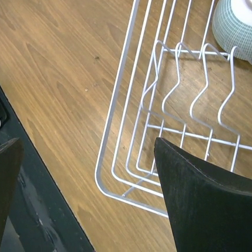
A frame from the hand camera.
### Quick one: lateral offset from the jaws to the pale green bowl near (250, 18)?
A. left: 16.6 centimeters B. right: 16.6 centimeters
B.

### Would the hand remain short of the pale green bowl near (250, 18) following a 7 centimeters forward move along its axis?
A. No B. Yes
B.

